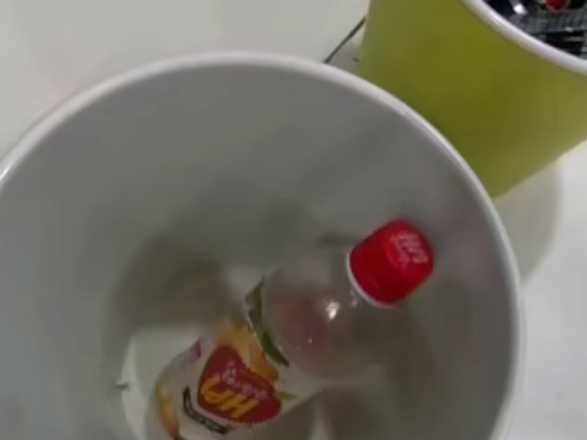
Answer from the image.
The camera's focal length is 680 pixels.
[request] Give your best guess for how wide the red cap is. Measure in cm. Return JSON.
[reply] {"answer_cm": 3.7}
[request] What's the distance from my viewpoint to the bottle (cm)? Return JSON.
[reply] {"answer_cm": 31.7}
[request] Distance between the red cap near (390, 264) and the bottle near (303, 326) please
Measure in cm. Return JSON.
[reply] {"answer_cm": 5.1}
